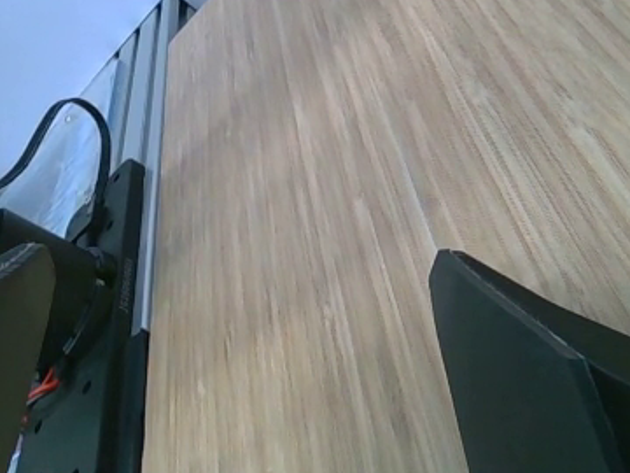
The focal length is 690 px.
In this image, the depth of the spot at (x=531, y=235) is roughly 17cm.
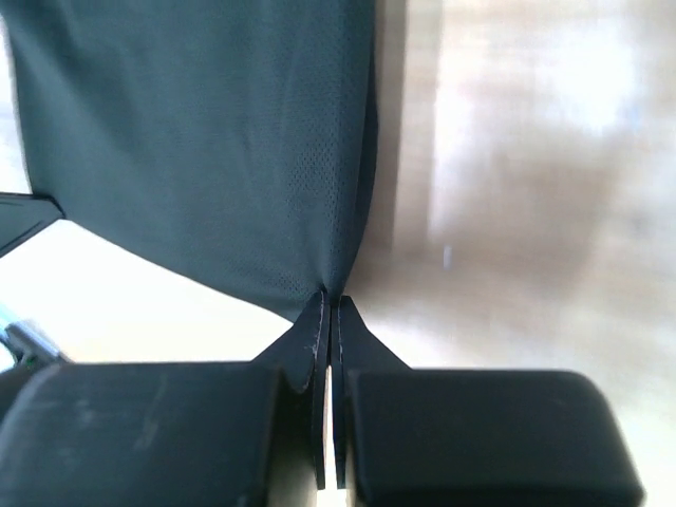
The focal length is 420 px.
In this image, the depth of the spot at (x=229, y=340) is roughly 23cm.
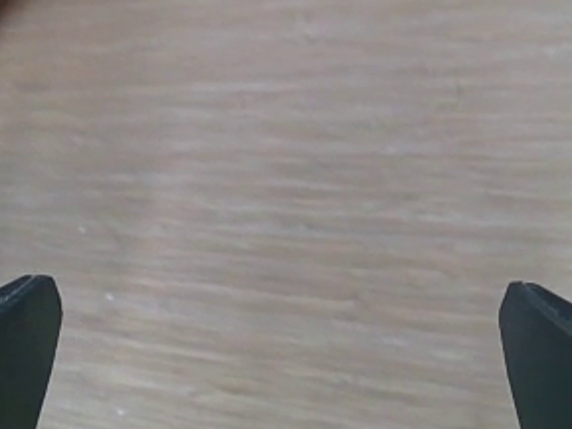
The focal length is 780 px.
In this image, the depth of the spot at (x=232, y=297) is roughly 47cm.
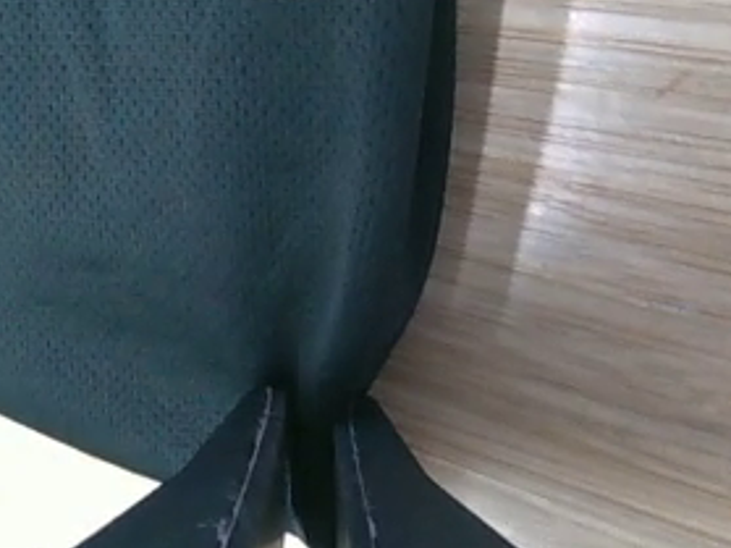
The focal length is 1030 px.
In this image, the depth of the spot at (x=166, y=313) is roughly 15cm.
